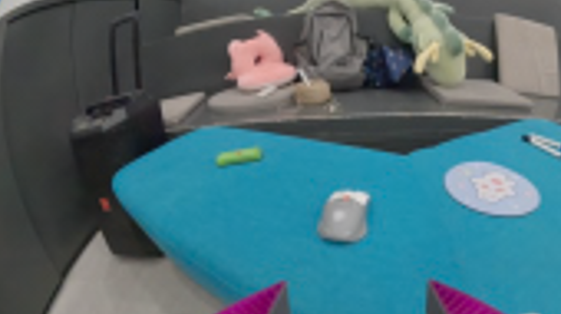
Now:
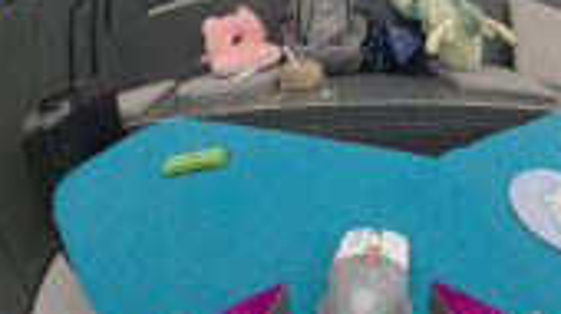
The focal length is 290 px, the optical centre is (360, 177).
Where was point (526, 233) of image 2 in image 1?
[449, 198]
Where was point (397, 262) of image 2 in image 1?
[359, 203]
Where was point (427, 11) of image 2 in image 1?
[417, 36]
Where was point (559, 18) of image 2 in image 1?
[544, 32]
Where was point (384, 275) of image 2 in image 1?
[350, 206]
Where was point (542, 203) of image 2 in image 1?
[469, 182]
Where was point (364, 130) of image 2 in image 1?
[361, 137]
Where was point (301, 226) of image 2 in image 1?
[311, 191]
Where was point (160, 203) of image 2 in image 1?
[217, 181]
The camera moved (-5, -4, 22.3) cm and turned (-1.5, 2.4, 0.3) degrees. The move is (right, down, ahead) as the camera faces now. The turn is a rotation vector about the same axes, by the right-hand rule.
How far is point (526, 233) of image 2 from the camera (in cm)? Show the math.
In image 1: (449, 198)
Lens distortion: too large to triangulate
Depth by eye ~ 28.6 cm
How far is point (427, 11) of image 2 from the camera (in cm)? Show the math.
In image 1: (417, 36)
Lens distortion: too large to triangulate
Depth by eye ~ 92.9 cm
